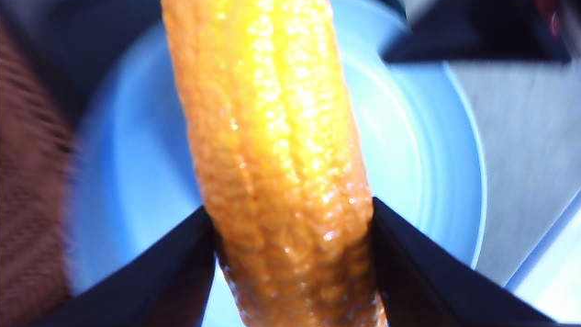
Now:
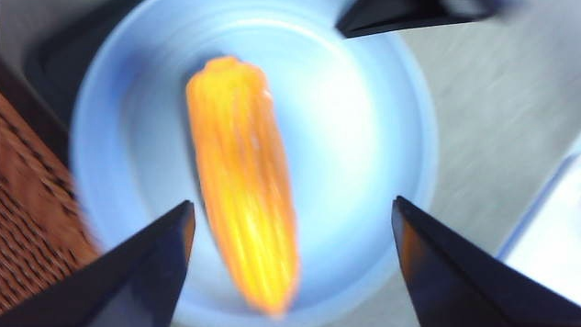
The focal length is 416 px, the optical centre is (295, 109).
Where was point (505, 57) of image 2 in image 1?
[538, 78]
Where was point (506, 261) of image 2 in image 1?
[520, 288]
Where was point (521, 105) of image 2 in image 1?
[550, 128]
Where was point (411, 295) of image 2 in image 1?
on the gripper
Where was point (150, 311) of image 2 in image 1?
on the gripper
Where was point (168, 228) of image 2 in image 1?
on the gripper
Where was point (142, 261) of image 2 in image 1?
on the gripper
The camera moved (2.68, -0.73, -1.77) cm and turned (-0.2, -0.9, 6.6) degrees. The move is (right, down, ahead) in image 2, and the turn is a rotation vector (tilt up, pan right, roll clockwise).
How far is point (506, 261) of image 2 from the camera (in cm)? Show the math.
Same point in image 1: (520, 288)
Lens distortion: small
Without the rotation = (520, 288) rotated by (0.2, 0.9, -6.6) degrees = (547, 260)
Shift in x = 547 − 506 = 41 px
Pixels from centre = 547 − 295 = 252 px
Depth = (focal length × move right − pixels from centre × move ahead) / shift = (416 × 2.68 − 252 × (-1.77)) / 41 = (1114.88 − (-446.04)) / 41 = 1560.92 / 41 = 38.1 cm
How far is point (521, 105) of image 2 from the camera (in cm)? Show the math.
Same point in image 1: (550, 128)
Lens distortion: small
Without the rotation = (550, 128) rotated by (0.2, 0.9, -6.6) degrees = (559, 97)
Shift in x = 559 − 521 = 38 px
Pixels from centre = 559 − 295 = 264 px
Depth = (focal length × move right − pixels from centre × move ahead) / shift = (416 × 2.68 − 264 × (-1.77)) / 38 = (1114.88 − (-467.28)) / 38 = 1582.16 / 38 = 41.6 cm
